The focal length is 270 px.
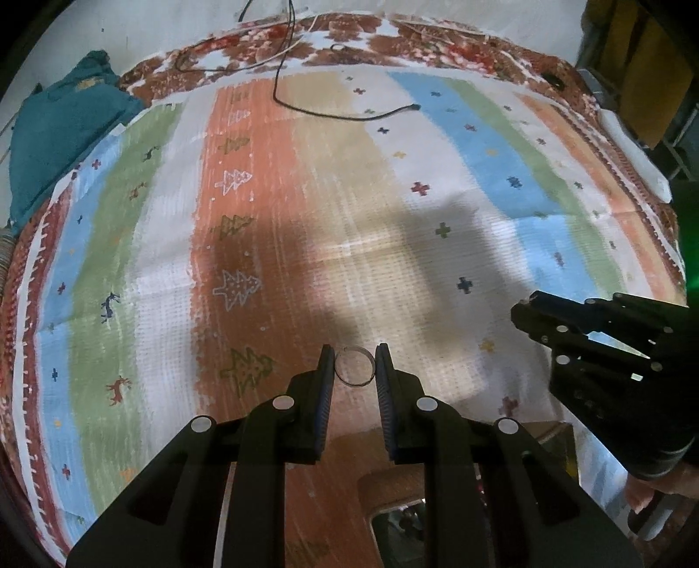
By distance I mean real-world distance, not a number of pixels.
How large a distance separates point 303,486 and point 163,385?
0.438 feet

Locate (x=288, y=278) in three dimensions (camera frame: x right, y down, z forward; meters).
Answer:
(-0.054, -0.009, 0.216)

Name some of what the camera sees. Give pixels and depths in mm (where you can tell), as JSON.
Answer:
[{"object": "brown jewelry box", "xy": [402, 494], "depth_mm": 112}, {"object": "black cable", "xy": [349, 118]}, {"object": "striped patterned cloth", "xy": [306, 197], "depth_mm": 252}, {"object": "plain silver ring", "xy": [355, 366]}, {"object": "teal cloth", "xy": [57, 131]}]

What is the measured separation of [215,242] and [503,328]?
10.65 inches

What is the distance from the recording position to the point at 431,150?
0.970ft

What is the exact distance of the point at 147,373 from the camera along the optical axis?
0.550ft

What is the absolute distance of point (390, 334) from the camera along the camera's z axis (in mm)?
204

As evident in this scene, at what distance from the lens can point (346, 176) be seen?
266 mm

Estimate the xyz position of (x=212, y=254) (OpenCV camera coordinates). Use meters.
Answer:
(-0.126, -0.030, 0.215)

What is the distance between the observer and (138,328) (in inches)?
7.12

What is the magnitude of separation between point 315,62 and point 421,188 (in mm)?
418

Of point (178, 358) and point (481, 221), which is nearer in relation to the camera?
point (178, 358)

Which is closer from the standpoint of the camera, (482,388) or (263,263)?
(482,388)

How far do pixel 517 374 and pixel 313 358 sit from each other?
0.569 feet

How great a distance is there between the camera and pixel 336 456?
161 millimetres

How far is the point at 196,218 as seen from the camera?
231 millimetres

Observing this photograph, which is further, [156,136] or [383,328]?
[156,136]

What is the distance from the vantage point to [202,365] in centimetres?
17.7
